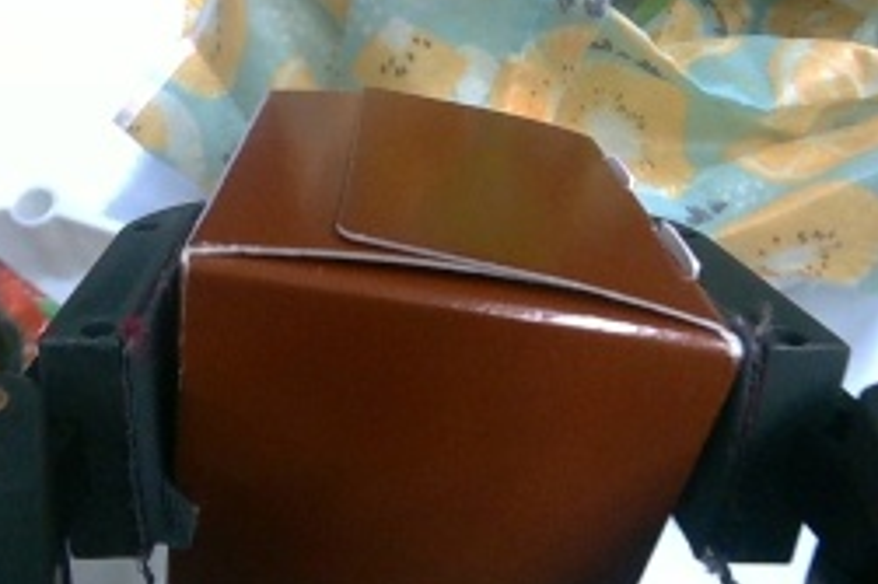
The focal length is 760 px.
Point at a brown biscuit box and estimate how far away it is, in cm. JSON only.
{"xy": [463, 347], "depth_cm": 7.1}
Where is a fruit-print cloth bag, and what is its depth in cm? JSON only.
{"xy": [827, 124], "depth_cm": 18.8}
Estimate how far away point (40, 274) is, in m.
0.272
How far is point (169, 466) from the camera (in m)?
0.083
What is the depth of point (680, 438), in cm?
7.5
